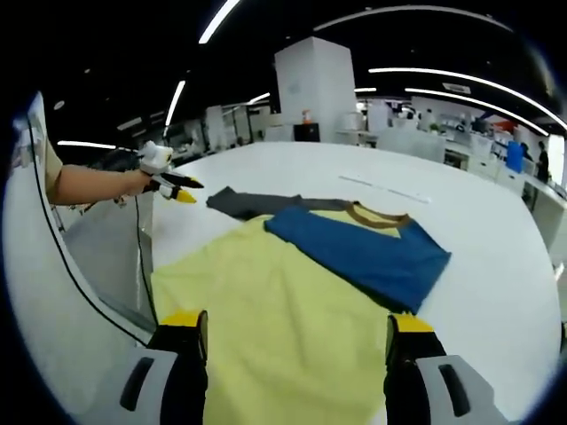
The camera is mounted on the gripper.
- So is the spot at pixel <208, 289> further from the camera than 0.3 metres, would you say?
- no
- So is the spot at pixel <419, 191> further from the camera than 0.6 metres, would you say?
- no
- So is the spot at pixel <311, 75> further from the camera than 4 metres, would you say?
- no
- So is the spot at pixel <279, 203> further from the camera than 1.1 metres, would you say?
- no
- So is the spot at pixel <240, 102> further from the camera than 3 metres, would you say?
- yes
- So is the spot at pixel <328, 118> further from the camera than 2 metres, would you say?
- yes
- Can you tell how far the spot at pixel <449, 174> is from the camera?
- 0.522 metres
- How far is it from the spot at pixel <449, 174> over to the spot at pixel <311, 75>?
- 3.040 metres
